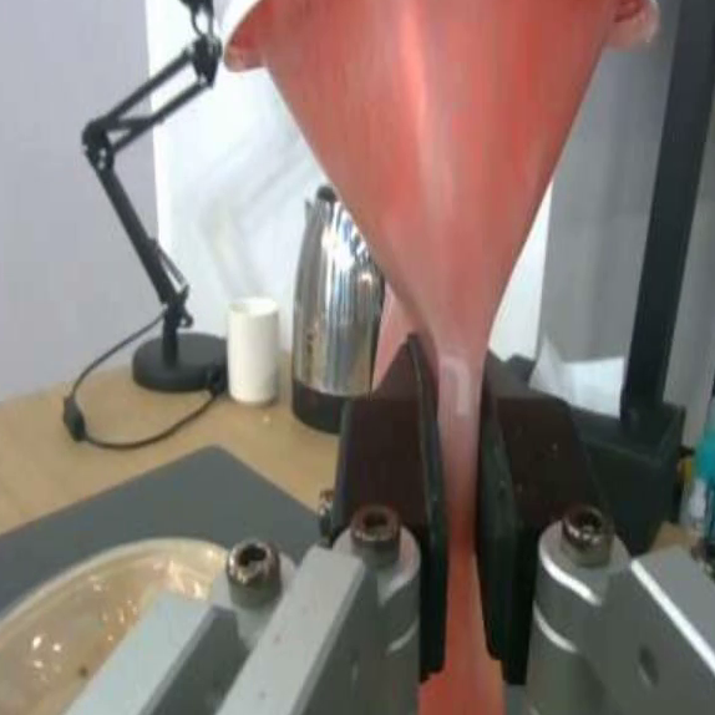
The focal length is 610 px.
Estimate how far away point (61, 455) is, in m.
0.685
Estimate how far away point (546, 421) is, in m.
0.110
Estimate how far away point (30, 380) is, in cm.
118.7
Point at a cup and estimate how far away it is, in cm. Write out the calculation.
Location: (253, 318)
Edges: (227, 351), (278, 351)
Size in the image = 278 - 227 = 51 px
Physical size: about 6.7 cm
Depth = focal length * physical size / size in the image = 610 * 6.7 / 51 = 80.1 cm
